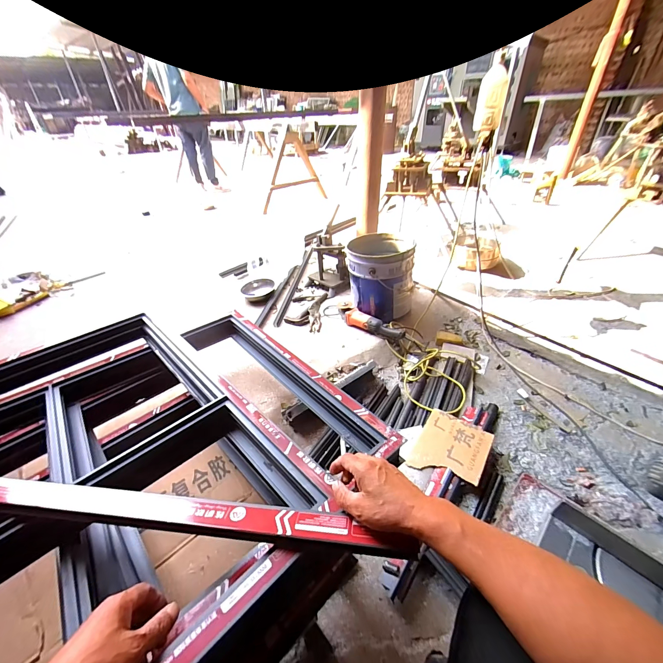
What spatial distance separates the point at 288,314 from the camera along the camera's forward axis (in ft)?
4.912

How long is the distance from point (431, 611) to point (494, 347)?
3.153 feet

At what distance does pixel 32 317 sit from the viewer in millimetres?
1598

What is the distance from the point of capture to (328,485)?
498 millimetres

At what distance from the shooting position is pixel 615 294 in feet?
5.326

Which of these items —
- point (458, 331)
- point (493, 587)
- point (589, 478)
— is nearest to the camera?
point (493, 587)

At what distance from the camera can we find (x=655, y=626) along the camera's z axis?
24.8cm

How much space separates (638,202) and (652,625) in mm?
2490

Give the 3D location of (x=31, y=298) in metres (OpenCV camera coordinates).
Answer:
(-1.623, -0.179, 1.701)

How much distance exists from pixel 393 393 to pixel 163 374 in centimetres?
77.2

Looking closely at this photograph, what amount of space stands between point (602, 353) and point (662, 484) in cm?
78.1

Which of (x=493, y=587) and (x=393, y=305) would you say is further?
(x=393, y=305)

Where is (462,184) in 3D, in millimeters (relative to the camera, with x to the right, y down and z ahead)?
(889, -999, 2132)

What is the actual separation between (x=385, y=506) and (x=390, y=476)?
0.129 ft

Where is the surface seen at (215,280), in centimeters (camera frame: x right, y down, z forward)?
(-68.5, -29.9, 186.1)

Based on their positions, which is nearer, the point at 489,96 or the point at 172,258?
the point at 489,96

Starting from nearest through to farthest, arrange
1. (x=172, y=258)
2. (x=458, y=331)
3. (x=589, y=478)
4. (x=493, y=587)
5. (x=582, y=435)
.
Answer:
(x=493, y=587) → (x=589, y=478) → (x=582, y=435) → (x=458, y=331) → (x=172, y=258)

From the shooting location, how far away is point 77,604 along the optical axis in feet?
1.476

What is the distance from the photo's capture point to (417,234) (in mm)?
2088

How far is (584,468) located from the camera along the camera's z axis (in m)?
0.922

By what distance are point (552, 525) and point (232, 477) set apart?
2.571 feet

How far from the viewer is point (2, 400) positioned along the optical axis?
2.669 feet

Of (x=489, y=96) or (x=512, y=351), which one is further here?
(x=512, y=351)
